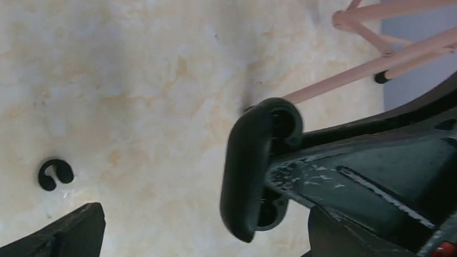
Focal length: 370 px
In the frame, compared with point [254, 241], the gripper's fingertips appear higher.
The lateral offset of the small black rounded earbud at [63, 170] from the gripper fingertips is 111mm left.
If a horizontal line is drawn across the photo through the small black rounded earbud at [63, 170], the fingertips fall below it.
